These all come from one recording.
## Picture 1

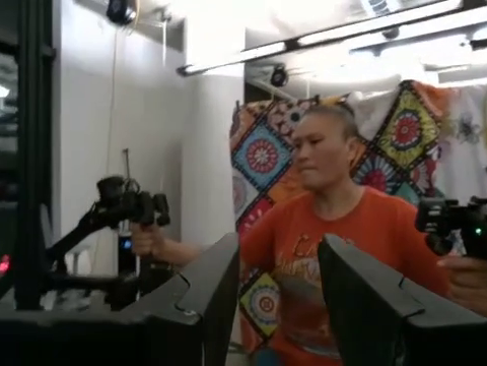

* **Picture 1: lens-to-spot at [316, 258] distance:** 858 millimeters
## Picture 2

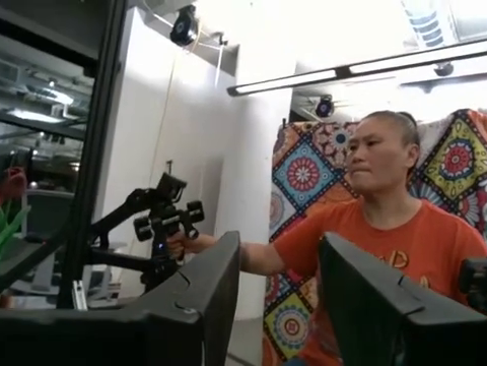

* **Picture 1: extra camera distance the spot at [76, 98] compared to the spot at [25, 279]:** 2202 millimeters
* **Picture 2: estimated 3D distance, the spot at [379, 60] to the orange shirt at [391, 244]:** 1860 millimeters
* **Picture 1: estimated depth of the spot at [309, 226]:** 912 millimeters
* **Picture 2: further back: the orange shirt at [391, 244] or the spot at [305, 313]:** The spot at [305, 313]
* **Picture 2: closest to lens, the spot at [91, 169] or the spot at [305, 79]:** The spot at [91, 169]
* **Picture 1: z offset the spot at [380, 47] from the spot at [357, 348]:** 3234 millimeters
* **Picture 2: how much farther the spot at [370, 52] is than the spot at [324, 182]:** 1144 millimeters
